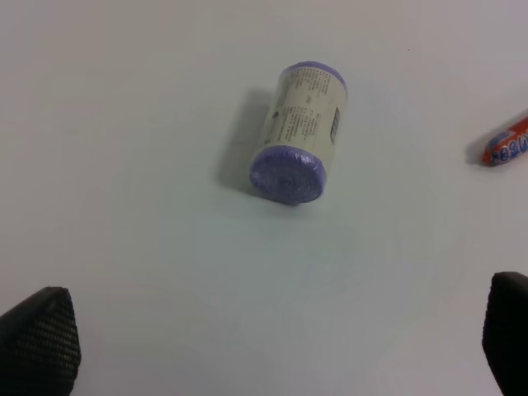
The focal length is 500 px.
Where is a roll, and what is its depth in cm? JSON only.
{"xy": [292, 160], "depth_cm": 37.4}
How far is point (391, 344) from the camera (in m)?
0.367
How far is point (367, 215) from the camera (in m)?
0.424
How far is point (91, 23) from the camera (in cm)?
51.6
